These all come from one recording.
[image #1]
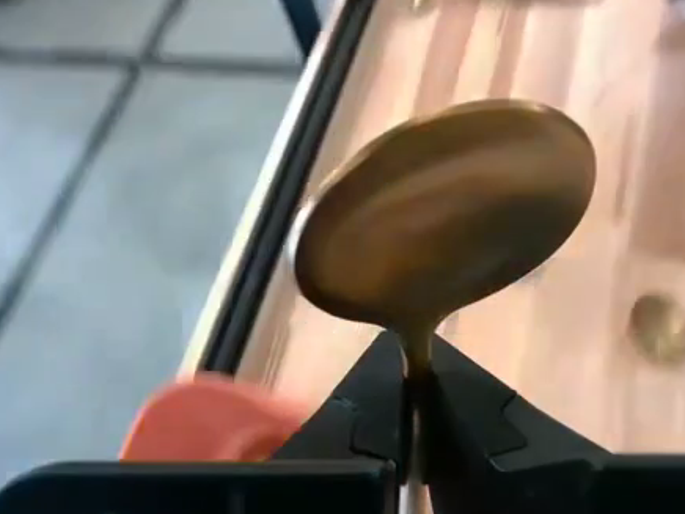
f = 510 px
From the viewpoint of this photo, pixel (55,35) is 225.3 cm away.
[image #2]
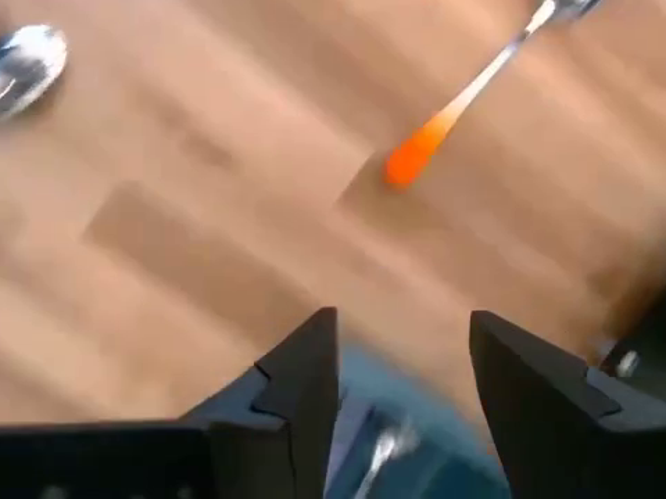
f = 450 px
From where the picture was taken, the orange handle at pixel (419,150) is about 24.8 cm away.
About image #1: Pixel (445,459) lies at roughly 7.5 cm from the camera.
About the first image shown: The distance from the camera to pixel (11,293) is 169.6 cm.
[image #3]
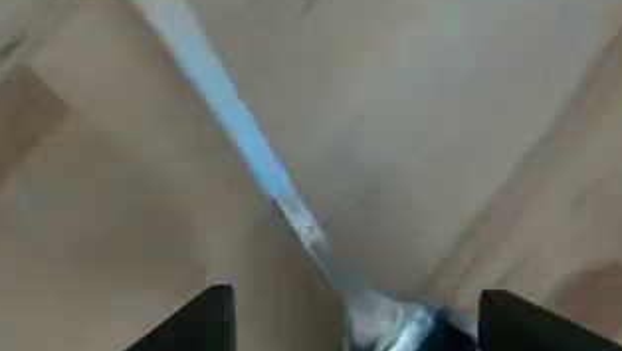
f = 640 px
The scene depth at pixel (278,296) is 12.1 cm.
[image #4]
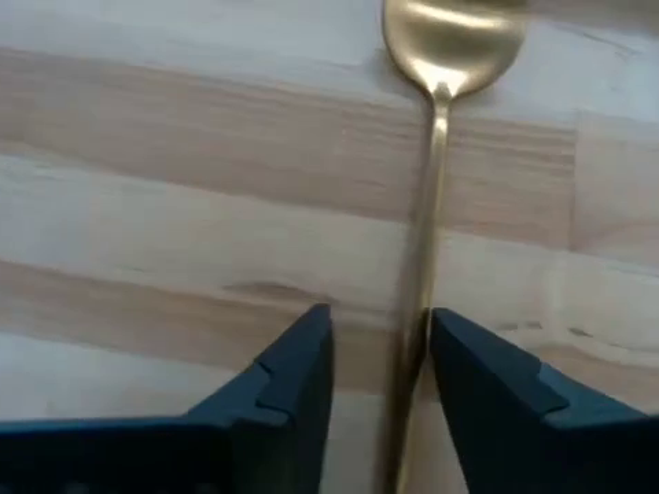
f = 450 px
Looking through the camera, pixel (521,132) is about 12.1 cm away.
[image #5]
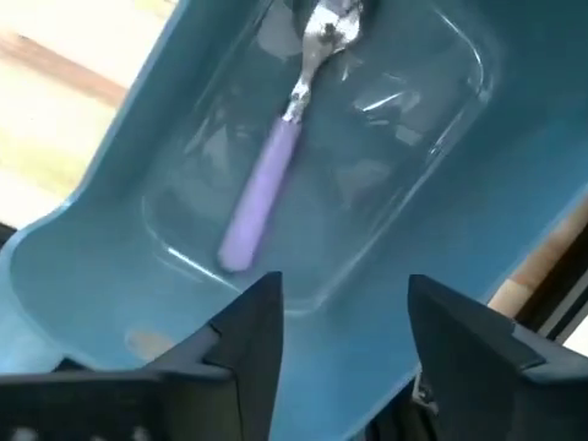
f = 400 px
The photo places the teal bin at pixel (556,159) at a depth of 13.8 cm.
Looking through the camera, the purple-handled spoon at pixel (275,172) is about 19.7 cm away.
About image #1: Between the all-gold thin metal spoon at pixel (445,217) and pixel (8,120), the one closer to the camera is the all-gold thin metal spoon at pixel (445,217).
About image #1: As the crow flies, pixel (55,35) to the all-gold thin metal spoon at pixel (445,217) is 268.5 cm.
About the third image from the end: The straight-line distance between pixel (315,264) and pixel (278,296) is 0.9 cm.
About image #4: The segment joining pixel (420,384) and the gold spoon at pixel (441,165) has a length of 5.7 cm.
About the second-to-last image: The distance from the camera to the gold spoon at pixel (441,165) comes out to 11.8 cm.
